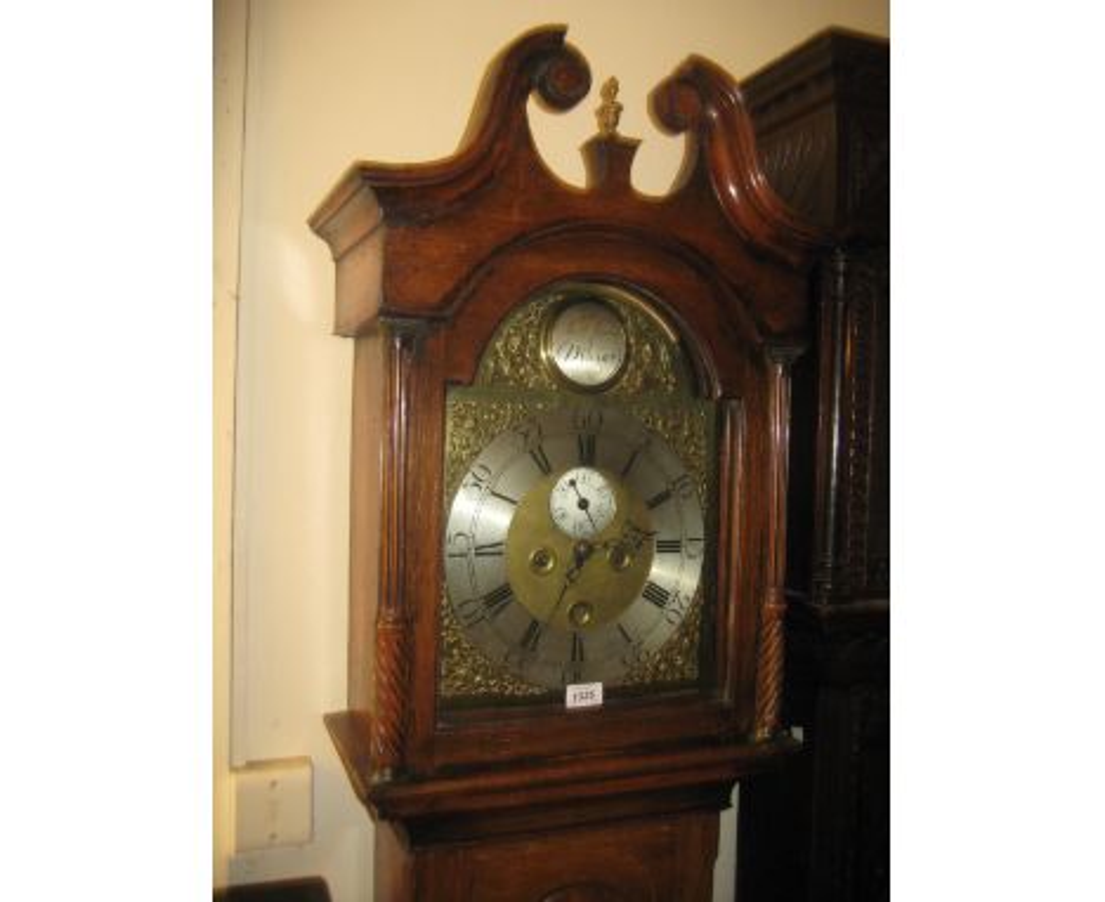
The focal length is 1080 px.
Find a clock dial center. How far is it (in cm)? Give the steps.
Location: (577, 548)
Endpoints: (570, 629), (584, 468)
Size in pixels = sqrt((584 - 570)^2 + (629 - 468)^2) = 162 px
True size ≈ 16.5 cm
Distance from the camera = focal length * true size / size in pixels = 1080 * 16.5 / 162 = 110.0 cm
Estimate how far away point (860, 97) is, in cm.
123.8
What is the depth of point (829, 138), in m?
1.244
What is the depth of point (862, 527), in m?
1.232
